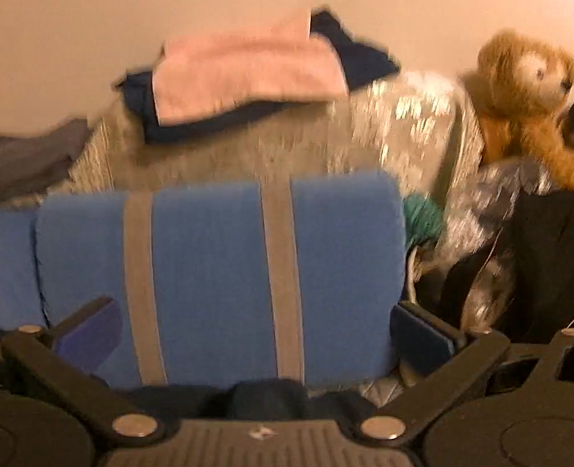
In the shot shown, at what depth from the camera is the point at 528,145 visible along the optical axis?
71.7 cm

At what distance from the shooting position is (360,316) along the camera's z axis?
64.6 cm

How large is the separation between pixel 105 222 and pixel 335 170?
0.381 metres

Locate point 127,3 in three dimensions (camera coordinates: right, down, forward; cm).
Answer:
(-30.5, -44.1, 69.2)

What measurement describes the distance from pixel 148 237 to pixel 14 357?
1.809 ft

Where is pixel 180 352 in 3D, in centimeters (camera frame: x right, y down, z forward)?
(-16.2, 18.7, 63.0)

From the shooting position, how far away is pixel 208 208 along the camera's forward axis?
0.610 meters

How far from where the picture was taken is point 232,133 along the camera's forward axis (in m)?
0.666

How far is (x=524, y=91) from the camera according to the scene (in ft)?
2.319

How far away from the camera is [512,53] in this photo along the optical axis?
696 millimetres

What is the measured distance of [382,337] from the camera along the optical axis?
661 mm

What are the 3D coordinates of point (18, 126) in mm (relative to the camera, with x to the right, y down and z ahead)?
(-596, -227, 786)

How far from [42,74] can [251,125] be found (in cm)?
49.4

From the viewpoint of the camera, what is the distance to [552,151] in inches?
26.87

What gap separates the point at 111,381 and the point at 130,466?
0.680 meters

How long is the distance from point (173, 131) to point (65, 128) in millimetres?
265

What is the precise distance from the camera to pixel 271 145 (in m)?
0.679

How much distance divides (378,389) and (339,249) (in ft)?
0.844
